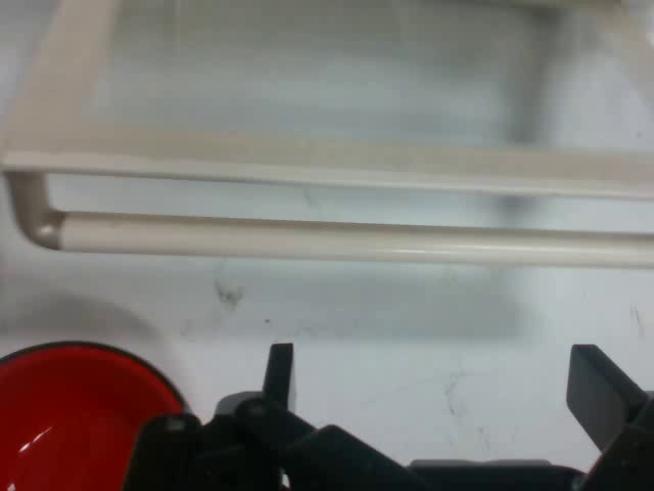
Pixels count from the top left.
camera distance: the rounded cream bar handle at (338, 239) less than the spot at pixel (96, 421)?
Yes
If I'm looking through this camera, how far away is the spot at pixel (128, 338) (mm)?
442 millimetres
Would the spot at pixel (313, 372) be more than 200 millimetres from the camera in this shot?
Yes
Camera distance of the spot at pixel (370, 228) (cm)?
35.2 centimetres
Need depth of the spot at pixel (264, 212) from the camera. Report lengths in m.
0.475 metres
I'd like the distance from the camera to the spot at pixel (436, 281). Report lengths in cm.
47.9 centimetres
